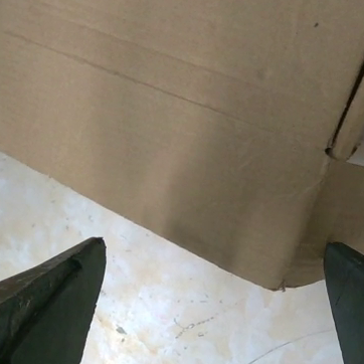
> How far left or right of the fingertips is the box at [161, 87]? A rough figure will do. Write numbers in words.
Two centimetres to the left.
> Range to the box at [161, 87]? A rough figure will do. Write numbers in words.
Fifteen centimetres.
